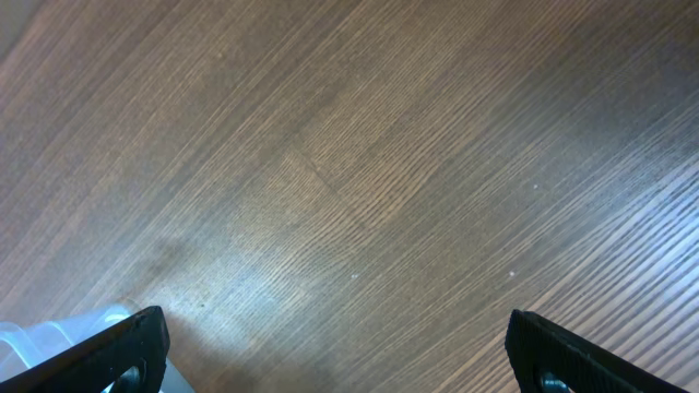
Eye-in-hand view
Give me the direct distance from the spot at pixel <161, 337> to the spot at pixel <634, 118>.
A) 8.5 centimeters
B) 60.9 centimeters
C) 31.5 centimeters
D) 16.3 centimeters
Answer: C
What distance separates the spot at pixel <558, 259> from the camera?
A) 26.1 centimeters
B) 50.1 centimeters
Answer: A
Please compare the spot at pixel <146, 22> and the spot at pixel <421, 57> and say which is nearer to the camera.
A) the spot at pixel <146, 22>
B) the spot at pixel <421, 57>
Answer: B
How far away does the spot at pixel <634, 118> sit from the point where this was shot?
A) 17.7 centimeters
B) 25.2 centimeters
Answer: B
